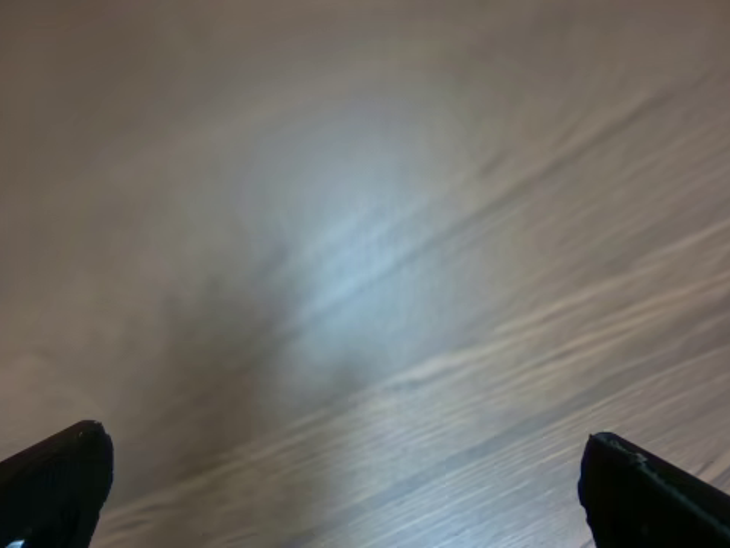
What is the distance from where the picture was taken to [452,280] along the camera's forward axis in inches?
15.13

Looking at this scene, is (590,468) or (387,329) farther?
(387,329)

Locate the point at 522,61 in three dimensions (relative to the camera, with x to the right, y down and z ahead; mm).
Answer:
(130, -175, 411)

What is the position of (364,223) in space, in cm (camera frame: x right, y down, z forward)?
(-0.1, -3.9, 38.0)

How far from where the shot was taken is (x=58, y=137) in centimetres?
35.8

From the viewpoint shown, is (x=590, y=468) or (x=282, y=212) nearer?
(x=590, y=468)

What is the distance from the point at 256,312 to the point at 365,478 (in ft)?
0.48

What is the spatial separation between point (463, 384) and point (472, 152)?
0.18 m

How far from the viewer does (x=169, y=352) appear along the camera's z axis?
353mm

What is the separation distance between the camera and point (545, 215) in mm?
399

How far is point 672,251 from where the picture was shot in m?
0.41

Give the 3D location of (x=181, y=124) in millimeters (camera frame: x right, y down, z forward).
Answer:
(-139, -114, 371)

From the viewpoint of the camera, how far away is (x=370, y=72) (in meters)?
0.39

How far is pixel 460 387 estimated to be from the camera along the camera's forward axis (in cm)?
37.7

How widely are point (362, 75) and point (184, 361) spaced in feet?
0.85

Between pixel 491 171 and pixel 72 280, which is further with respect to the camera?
pixel 491 171

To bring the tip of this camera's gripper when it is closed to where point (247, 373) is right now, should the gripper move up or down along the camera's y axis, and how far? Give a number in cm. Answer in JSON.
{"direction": "down", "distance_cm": 3.9}

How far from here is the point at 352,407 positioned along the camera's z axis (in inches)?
14.38

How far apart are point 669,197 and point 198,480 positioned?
0.43m

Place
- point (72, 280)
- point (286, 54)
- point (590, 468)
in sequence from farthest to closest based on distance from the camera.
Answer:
point (286, 54), point (72, 280), point (590, 468)

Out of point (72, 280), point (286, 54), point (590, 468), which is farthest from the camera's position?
point (286, 54)

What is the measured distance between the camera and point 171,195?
0.36 m

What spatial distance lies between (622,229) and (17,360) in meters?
0.47

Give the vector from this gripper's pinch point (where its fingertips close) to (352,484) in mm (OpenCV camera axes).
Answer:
(-6, 120, 265)

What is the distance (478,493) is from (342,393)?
12.7 cm

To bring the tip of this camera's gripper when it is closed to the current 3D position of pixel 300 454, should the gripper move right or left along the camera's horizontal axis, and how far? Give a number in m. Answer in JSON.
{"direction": "left", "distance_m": 0.043}

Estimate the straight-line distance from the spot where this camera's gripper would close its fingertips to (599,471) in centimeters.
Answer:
4.7
